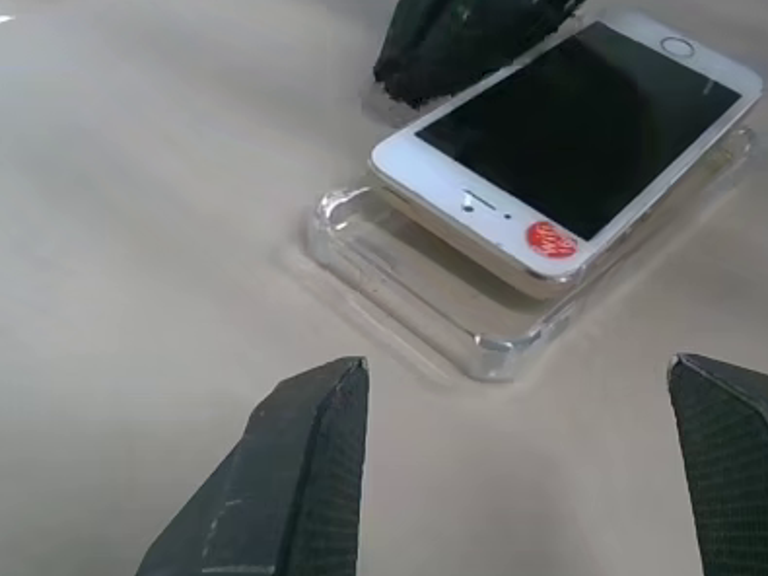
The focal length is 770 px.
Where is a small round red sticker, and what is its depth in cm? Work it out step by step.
Position in the image: (549, 240)
Edge pixels: (530, 228), (570, 255)
Size in the image = sqrt((570 - 530)^2 + (255 - 228)^2) = 48 px
Physical size ≈ 1.1 cm
Distance from the camera = focal length * physical size / size in the image = 770 * 1.1 / 48 = 17.6 cm
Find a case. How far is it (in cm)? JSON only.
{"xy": [432, 296], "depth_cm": 17.0}
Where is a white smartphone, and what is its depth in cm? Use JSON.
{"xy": [531, 170], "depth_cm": 17.6}
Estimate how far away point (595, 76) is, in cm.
19.9
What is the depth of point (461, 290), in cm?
17.2
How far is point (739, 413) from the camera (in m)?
0.08
